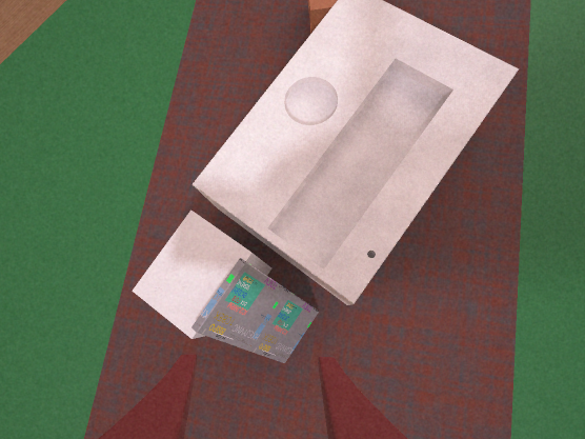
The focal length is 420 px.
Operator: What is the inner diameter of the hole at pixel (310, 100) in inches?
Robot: 1.3 in
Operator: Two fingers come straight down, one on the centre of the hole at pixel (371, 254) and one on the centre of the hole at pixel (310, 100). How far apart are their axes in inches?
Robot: 4.0 in
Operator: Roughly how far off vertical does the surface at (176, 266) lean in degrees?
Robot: 90 deg
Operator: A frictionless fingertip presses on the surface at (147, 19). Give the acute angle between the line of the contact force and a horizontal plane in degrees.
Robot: 90 deg
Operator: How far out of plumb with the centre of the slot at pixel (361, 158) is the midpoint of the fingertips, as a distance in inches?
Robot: 4.5 in
